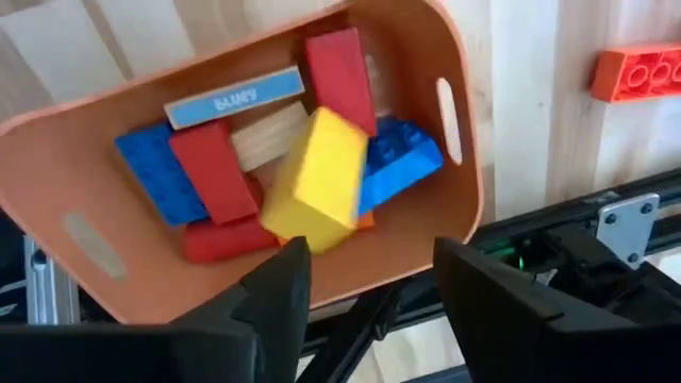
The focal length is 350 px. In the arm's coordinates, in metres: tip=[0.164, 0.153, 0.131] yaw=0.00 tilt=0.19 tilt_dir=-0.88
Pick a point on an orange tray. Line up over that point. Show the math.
Orange tray: at (419, 48)
Where the gripper would land: (347, 152)
Gap right in the picture ≈ 0.039 m
Gap up in the picture ≈ 0.049 m
Picture right, in the arm's axes = (cos(yaw), sin(yaw)) = (cos(0.00), sin(0.00)) = (1.000, 0.000)
Picture up, in the arm's axes = (-sin(yaw), cos(yaw)) = (0.000, 1.000)
Move = gap right · picture right + gap up · picture up = 0.039 · (1.000, 0.000) + 0.049 · (0.000, 1.000) = (0.039, 0.049) m
Target = tip + move = (0.164, 0.153) + (0.039, 0.049) = (0.203, 0.202) m
Distance to move = √(0.039² + 0.049²) = 0.063 m
Lined up to begin with (within 0.02 m)? 0.063 ≥ 0.02, so no
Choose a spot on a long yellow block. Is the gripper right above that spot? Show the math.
Long yellow block: at (317, 182)
Where the gripper would land: (347, 152)
Gap right in the picture ≈ -0.017 m
Gap up in the picture ≈ -0.005 m
Picture right, in the arm's axes = (cos(yaw), sin(yaw)) = (cos(0.00), sin(0.00)) = (1.000, 0.000)
Picture up, in the arm's axes = (-sin(yaw), cos(yaw)) = (0.000, 1.000)
Move = gap right · picture right + gap up · picture up = -0.017 · (1.000, 0.000) + (-0.005) · (0.000, 1.000) = (-0.017, -0.005) m
Target = tip + move = (0.164, 0.153) + (-0.017, -0.005) = (0.147, 0.148) m
Distance to move = √((-0.017)² + (-0.005)²) = 0.018 m
Lined up (within 0.02 m)? 0.018 < 0.02, so yes
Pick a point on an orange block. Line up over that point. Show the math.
Orange block: at (638, 69)
Where the gripper would land: (347, 152)
Gap right in the picture ≈ 0.199 m
Gap up in the picture ≈ 0.031 m
Picture right, in the arm's axes = (cos(yaw), sin(yaw)) = (cos(0.00), sin(0.00)) = (1.000, 0.000)
Picture up, in the arm's axes = (-sin(yaw), cos(yaw)) = (0.000, 1.000)
Move = gap right · picture right + gap up · picture up = 0.199 · (1.000, 0.000) + 0.031 · (0.000, 1.000) = (0.199, 0.031) m
Target = tip + move = (0.164, 0.153) + (0.199, 0.031) = (0.363, 0.184) m
Distance to move = √(0.199² + 0.031²) = 0.201 m
Lined up to begin with (within 0.02 m)? 0.201 ≥ 0.02, so no
